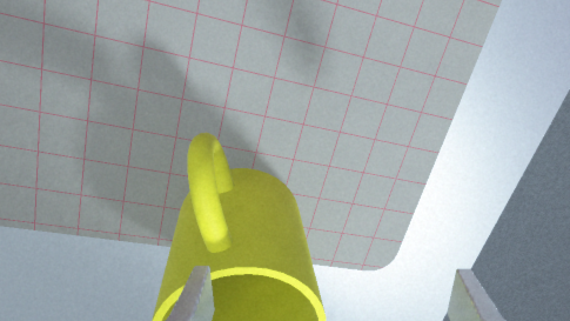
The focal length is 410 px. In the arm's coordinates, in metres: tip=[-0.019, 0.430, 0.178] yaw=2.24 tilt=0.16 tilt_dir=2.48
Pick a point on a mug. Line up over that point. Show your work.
Mug: at (247, 307)
Going straight down, the gripper lands at: (296, 169)
Gap right in the image ≈ -0.031 m
Gap up in the image ≈ -0.061 m
Image right, in the arm's axes = (cos(yaw), sin(yaw)) = (cos(2.24), sin(2.24)) = (-0.620, 0.784)
Image up, in the arm's axes = (-sin(yaw), cos(yaw)) = (-0.784, -0.620)
Move = gap right * image right + gap up * image up = -0.031 * (-0.620, 0.784) + (-0.061) * (-0.784, -0.620) = (0.067, 0.014) m
New position = tip + move = (-0.019, 0.430) + (0.067, 0.014) = (0.048, 0.444) m
Length of the move = sqrt(0.067^2 + 0.014^2) = 0.068 m
Lined up already (within 0.02 m)? 0.068 >= 0.02, so no
